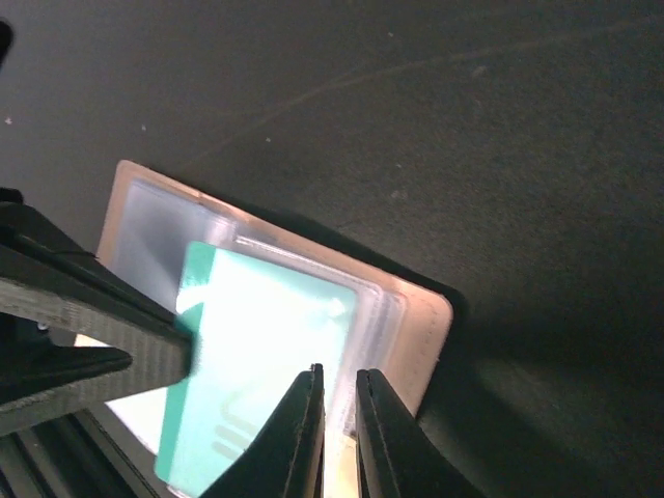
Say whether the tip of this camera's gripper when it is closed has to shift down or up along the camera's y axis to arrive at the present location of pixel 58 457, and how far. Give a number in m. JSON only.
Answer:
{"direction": "down", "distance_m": 0.074}

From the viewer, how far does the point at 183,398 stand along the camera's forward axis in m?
0.13

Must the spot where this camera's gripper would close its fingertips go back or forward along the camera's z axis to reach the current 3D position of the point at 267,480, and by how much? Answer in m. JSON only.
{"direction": "back", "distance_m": 0.043}

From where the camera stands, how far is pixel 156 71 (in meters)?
0.18

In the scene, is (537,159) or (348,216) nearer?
(537,159)

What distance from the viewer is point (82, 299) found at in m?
0.11

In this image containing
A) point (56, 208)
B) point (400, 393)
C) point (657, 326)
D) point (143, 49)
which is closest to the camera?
point (657, 326)

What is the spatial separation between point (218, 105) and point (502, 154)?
10.9cm

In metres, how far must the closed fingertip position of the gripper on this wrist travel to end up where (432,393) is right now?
0.03

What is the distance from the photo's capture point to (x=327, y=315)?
0.11 m

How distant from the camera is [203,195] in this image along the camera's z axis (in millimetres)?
160

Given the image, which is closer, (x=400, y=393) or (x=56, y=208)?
(x=400, y=393)

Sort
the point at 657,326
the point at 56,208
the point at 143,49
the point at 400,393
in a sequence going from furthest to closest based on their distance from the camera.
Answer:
the point at 56,208 → the point at 143,49 → the point at 400,393 → the point at 657,326

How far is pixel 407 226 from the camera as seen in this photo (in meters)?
0.11

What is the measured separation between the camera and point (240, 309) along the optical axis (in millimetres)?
120

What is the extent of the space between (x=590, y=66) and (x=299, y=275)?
0.282 feet

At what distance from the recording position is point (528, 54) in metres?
0.10

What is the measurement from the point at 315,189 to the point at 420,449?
0.290 ft

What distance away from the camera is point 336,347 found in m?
0.11

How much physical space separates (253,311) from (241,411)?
32 mm

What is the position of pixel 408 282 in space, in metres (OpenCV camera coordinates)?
(0.022, 0.009, 0.110)

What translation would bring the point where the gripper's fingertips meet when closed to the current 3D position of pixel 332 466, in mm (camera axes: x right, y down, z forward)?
(-2, 25, 13)

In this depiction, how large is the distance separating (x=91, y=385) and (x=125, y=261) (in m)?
0.08

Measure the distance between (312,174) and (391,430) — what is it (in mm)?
87

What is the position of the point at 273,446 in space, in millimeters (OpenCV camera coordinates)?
(-8, 29, 60)

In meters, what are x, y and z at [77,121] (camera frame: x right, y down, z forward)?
(-0.137, -0.070, 0.220)

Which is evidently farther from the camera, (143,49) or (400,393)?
(143,49)
